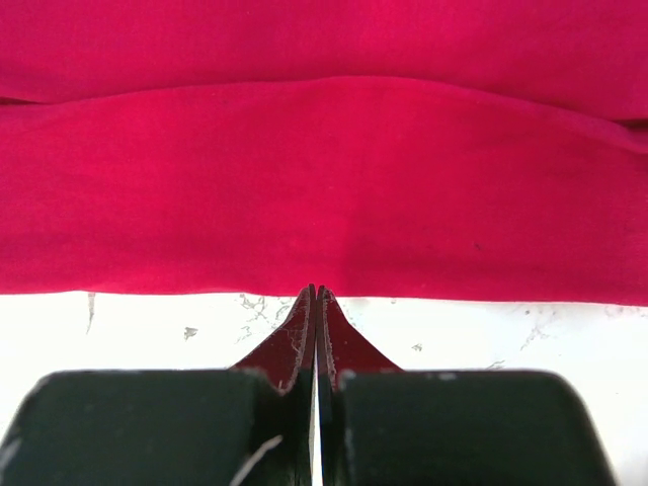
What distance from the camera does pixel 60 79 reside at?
0.18 metres

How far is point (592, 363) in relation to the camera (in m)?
0.20

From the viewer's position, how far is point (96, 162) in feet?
0.62

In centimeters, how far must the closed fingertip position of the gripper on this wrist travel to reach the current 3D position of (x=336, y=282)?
5.0

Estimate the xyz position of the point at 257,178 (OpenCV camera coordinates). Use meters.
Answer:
(-0.031, -0.031, 0.190)

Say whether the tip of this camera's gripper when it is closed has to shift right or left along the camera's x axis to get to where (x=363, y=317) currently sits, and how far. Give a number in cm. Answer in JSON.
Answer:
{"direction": "right", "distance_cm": 2.3}

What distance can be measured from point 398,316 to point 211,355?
0.10m

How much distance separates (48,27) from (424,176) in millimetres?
187

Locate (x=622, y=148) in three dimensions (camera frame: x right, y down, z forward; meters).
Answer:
(0.141, -0.045, 0.184)

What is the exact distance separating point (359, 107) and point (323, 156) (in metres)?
0.03

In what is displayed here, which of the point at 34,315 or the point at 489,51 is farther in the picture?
the point at 34,315

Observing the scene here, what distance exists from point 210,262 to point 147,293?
0.119 ft

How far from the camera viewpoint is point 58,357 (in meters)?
0.21

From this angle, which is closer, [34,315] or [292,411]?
[292,411]

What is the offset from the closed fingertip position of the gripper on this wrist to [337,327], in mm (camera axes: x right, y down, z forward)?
(6, 1, -45)

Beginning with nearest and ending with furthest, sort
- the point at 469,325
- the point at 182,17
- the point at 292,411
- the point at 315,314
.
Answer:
the point at 292,411
the point at 315,314
the point at 182,17
the point at 469,325

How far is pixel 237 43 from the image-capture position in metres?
0.18

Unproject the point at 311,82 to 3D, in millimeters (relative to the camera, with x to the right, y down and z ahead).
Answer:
(-5, -74, 181)

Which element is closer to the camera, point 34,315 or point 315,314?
point 315,314

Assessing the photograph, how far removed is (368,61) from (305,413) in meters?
0.17

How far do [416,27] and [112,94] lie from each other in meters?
0.14

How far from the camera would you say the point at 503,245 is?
19.4 centimetres

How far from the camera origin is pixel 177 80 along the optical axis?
0.18 metres

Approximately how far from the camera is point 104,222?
0.19 m

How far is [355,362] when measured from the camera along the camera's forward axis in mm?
81

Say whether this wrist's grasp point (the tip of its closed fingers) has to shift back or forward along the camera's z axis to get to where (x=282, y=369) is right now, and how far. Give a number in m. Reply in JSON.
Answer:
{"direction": "back", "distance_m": 0.071}

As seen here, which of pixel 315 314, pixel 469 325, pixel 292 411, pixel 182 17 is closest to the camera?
pixel 292 411
